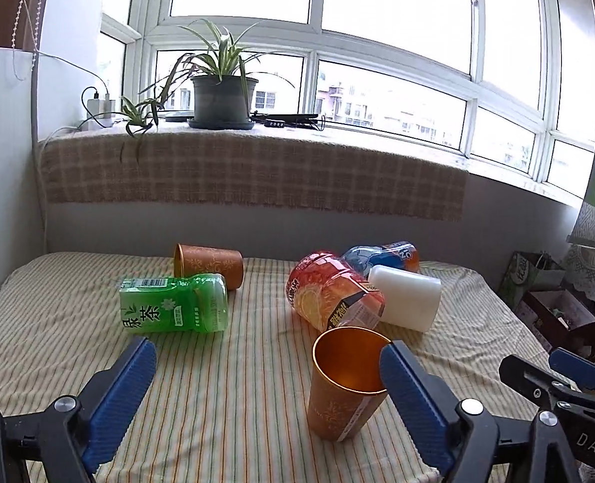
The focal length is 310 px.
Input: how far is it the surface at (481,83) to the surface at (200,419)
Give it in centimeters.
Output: Approximately 183.0 cm
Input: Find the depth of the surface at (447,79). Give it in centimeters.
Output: Approximately 125.7 cm
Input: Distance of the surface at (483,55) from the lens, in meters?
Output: Approximately 1.214 m
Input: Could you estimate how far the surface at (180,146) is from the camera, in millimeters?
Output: Approximately 504 mm
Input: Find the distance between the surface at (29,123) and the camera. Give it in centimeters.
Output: Approximately 40.1 cm
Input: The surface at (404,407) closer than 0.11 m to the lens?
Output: Yes
